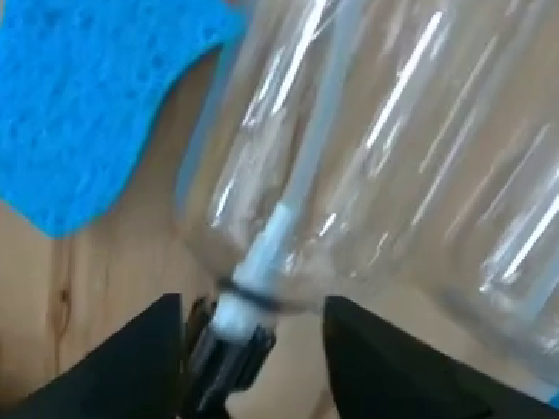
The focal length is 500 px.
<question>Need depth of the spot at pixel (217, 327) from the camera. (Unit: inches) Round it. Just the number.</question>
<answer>6</answer>
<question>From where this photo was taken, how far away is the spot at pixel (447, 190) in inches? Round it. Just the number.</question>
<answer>8</answer>
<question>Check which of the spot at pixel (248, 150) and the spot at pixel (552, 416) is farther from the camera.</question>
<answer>spot at pixel (248, 150)</answer>
